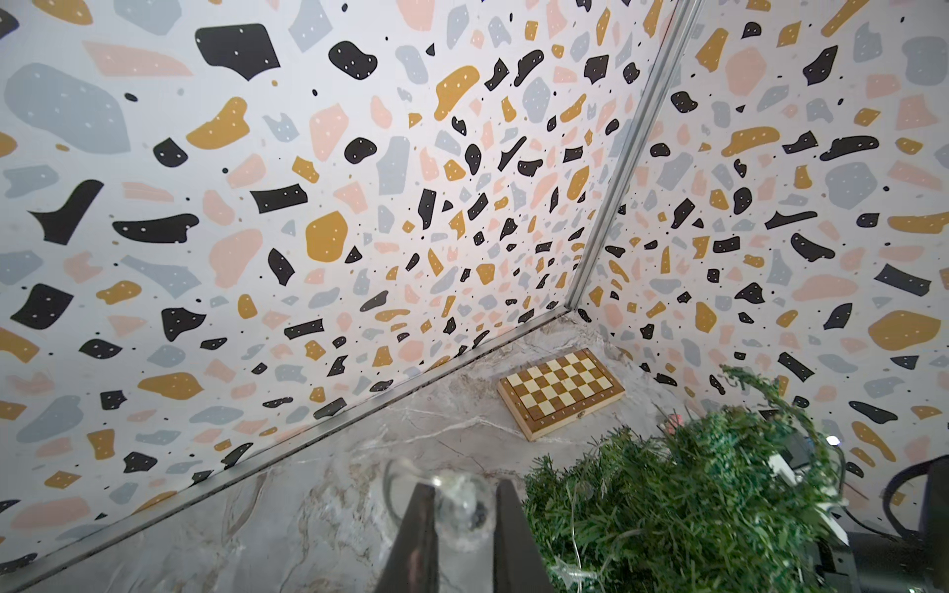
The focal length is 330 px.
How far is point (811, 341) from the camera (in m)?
0.562
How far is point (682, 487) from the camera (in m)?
0.218
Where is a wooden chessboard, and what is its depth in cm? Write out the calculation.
Position in the image: (565, 388)
Opposite edges: (547, 361), (575, 419)
Size in the image = √((575 - 547)² + (419 - 361)²) = 64 px
True size ≈ 12.3 cm
Distance = focal length × true size / size in the image = 330 × 12.3 / 64 = 63.4 cm
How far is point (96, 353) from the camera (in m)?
0.328
